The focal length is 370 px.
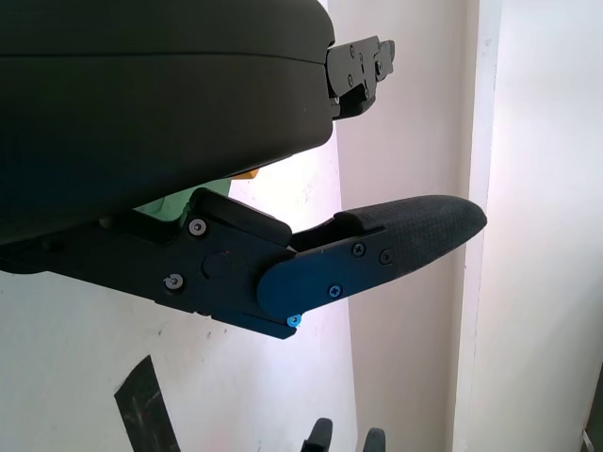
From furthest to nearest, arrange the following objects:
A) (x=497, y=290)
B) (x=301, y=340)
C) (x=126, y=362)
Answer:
(x=497, y=290) > (x=301, y=340) > (x=126, y=362)

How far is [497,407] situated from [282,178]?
2.438ft

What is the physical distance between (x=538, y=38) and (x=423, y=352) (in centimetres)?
59.3

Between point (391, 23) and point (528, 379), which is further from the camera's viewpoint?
point (528, 379)

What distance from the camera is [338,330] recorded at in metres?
0.68

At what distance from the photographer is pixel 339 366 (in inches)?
27.32

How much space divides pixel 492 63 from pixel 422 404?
0.69 m

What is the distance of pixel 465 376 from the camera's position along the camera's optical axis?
2.428 feet

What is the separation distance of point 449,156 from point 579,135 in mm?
198

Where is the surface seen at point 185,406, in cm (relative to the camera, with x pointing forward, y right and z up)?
(24.9, -7.9, -12.5)

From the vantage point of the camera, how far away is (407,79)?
1.822ft

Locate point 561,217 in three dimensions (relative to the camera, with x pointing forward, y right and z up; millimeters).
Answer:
(620, 440, 8)

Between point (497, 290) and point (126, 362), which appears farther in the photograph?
point (497, 290)

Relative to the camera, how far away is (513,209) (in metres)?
0.63

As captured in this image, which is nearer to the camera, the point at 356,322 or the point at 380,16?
the point at 380,16

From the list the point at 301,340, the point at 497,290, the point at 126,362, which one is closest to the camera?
the point at 126,362

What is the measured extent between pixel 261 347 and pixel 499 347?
586 mm

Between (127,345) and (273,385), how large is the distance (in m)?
0.23

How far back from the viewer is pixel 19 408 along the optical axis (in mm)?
147

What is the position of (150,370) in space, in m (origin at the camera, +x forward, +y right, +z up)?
(0.215, -0.089, -0.087)

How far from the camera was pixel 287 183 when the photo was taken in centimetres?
41.8

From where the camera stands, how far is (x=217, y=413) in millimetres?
288

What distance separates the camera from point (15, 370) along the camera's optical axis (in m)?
0.15
